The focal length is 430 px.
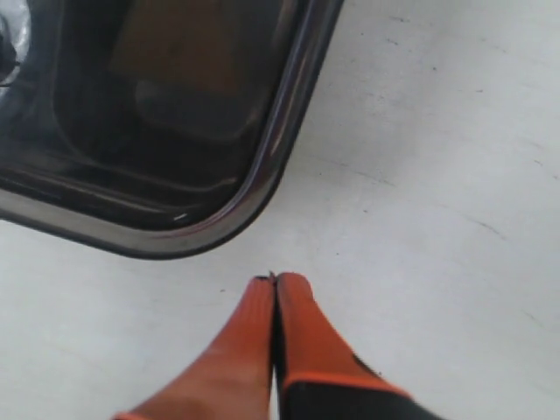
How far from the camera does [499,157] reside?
0.19 m

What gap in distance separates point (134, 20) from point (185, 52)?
2.5 centimetres

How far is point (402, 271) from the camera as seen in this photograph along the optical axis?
0.21 meters

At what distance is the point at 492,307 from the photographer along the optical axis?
21.3 centimetres

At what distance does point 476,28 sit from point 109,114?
16.2cm

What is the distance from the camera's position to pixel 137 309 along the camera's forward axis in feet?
0.76

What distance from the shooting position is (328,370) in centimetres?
7.3

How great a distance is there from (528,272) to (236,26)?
175 millimetres

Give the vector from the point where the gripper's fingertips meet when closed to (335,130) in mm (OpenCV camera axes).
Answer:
(26, -60, 76)

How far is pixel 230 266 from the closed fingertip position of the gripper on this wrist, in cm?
10.3

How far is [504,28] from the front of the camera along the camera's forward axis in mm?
178

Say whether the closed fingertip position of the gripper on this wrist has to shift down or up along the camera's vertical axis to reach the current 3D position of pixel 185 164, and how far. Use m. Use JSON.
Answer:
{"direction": "up", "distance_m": 0.045}

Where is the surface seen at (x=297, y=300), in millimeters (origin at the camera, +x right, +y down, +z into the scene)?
(4, 25, 99)

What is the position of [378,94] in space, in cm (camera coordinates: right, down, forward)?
(4.4, -4.3, 19.0)

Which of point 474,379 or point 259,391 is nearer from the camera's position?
point 259,391

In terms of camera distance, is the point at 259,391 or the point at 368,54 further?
the point at 368,54

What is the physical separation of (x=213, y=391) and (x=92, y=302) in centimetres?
19.2

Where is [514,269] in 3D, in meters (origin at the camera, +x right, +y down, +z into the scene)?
(0.112, 0.037, 0.207)

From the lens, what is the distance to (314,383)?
0.07 metres

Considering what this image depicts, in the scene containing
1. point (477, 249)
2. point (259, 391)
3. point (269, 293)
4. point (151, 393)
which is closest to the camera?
point (259, 391)

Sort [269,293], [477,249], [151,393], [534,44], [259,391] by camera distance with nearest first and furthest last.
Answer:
[259,391] → [269,293] → [534,44] → [477,249] → [151,393]

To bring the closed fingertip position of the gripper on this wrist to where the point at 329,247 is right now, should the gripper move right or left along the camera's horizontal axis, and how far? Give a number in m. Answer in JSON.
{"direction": "right", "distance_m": 0.026}

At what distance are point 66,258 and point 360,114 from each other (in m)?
0.17

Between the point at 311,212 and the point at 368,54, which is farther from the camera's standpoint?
the point at 311,212

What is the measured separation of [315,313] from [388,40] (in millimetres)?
134

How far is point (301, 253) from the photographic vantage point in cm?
21.4

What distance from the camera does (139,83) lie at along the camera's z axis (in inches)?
7.54
